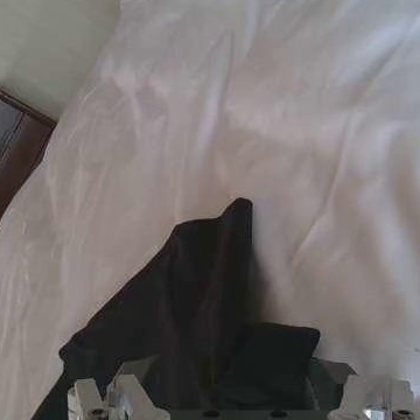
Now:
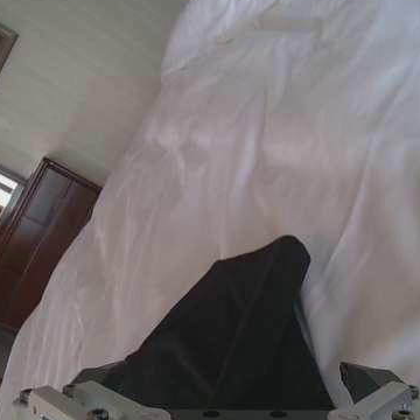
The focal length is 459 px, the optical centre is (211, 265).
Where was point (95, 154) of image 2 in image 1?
[49, 85]
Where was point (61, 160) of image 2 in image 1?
[11, 90]
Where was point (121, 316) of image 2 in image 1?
[70, 280]
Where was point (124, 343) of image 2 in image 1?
[72, 312]
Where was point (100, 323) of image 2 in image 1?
[49, 284]
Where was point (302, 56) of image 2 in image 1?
[277, 0]
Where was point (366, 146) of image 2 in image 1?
[346, 123]
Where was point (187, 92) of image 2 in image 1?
[147, 27]
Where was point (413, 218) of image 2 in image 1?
[394, 219]
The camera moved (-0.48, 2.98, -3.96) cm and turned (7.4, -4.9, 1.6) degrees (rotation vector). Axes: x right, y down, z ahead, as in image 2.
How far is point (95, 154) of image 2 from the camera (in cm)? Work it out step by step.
Same point in image 1: (49, 85)
Lens distortion: small
Without the rotation = (49, 85) rotated by (-7.4, 4.9, -1.6) degrees = (94, 158)
Disparity in y = 158 - 154 = 4 px, too small to triangulate
Depth by eye ~ 334.6 cm
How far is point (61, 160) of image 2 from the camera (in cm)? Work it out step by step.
Same point in image 1: (11, 90)
Lens distortion: small
Without the rotation = (11, 90) rotated by (-7.4, 4.9, -1.6) degrees = (59, 164)
Disparity in y = 164 - 160 = 4 px, too small to triangulate
Depth by eye ~ 328.9 cm
